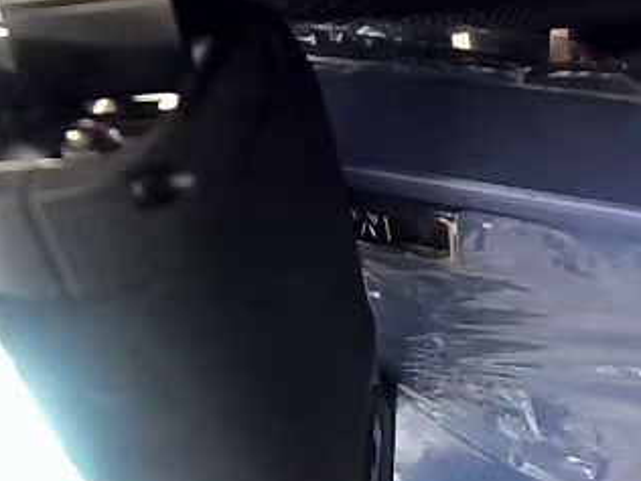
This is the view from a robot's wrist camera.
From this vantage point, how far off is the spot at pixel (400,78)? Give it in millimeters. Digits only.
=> 80
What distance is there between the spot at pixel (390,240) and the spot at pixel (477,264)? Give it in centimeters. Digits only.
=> 1.2
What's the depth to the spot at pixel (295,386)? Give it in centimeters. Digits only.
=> 7.1
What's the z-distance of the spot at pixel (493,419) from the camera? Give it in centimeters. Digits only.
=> 11.0
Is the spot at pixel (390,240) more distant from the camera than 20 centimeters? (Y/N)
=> N.
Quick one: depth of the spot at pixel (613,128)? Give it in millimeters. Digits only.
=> 72
